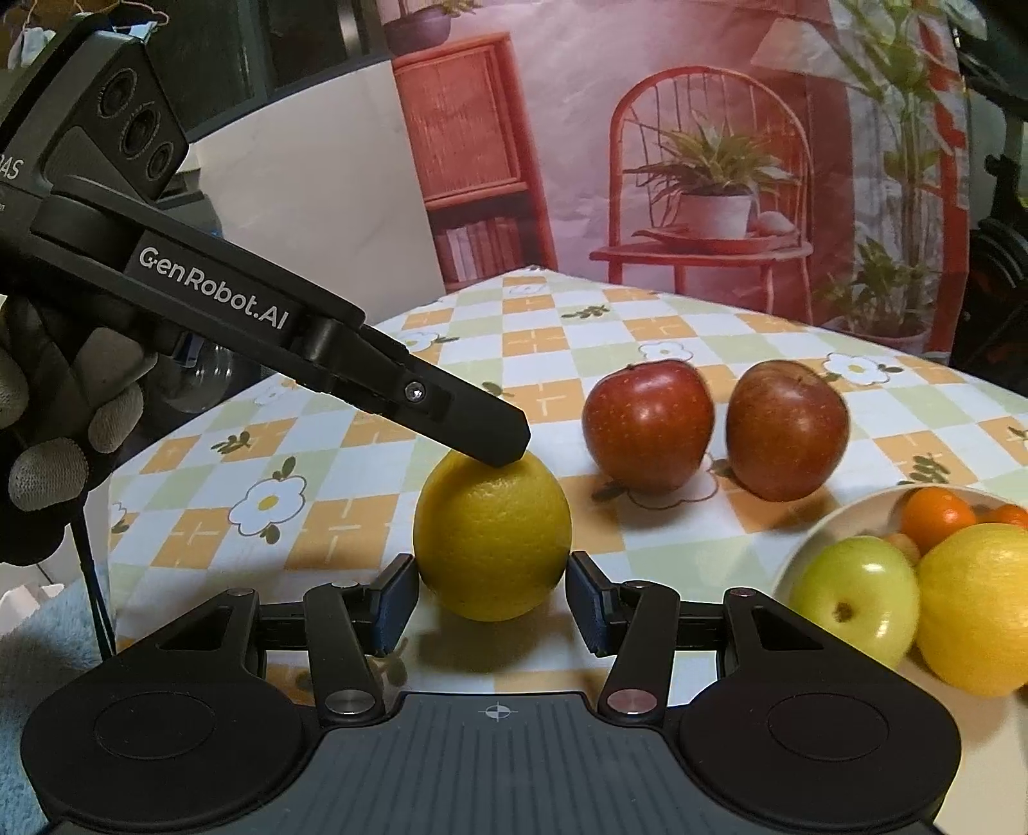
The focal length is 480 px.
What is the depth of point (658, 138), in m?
0.664
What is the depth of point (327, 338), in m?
0.083
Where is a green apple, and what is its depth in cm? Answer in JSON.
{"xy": [858, 589], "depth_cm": 10.2}
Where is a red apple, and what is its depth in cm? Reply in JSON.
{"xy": [647, 419], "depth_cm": 18.8}
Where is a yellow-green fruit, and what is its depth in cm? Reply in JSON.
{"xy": [490, 532], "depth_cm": 12.2}
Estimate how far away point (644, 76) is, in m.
0.601
